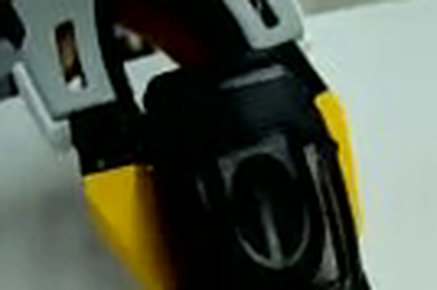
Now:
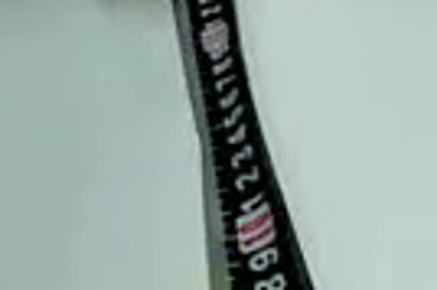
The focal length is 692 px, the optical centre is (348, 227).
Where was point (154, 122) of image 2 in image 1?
out of view
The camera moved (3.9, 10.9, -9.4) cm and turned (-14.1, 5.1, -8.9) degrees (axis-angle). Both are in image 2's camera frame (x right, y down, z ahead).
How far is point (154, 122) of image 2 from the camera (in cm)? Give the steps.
Same point in image 1: out of view, so can't triangulate
Estimated depth ≈ 23.0 cm
